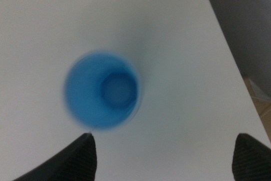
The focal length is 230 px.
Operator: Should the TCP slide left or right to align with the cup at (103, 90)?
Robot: Left
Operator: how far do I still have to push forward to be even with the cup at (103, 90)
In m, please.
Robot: 0.149 meters
